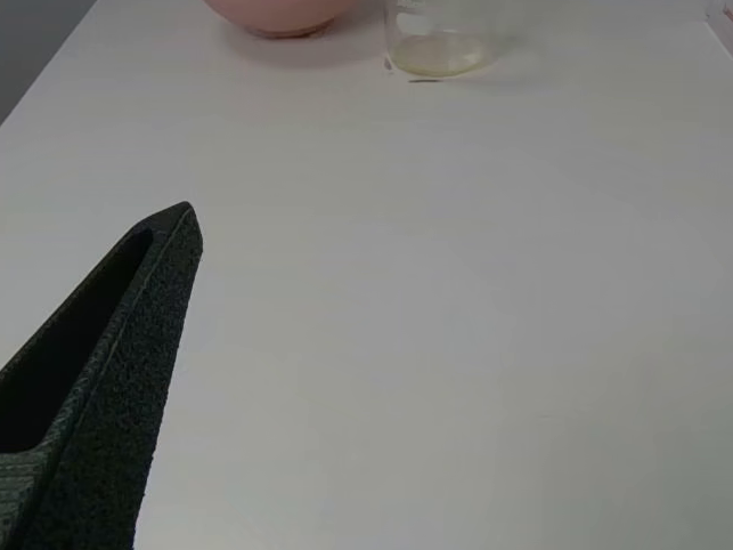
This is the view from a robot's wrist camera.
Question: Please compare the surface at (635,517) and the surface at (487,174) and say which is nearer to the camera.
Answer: The nearer one is the surface at (635,517).

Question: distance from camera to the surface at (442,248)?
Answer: I'd estimate 0.365 meters.

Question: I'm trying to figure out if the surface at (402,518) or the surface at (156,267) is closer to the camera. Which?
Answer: The surface at (156,267).

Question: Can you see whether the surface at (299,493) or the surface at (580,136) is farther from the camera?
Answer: the surface at (580,136)

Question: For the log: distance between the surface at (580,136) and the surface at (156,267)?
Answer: It comes to 0.361 meters.

